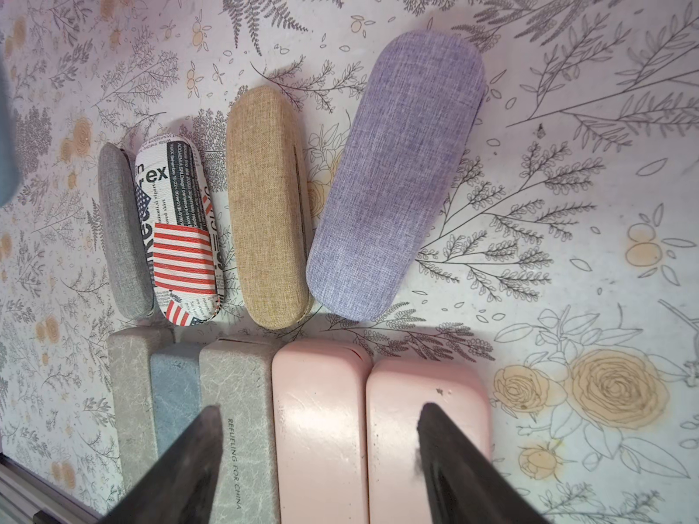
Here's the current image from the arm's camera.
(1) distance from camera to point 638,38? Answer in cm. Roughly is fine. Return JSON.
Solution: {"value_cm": 16}
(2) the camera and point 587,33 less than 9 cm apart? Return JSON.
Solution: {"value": false}
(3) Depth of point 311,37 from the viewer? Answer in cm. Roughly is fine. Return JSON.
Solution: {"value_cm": 22}
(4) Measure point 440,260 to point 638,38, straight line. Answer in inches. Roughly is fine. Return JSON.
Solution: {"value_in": 5}
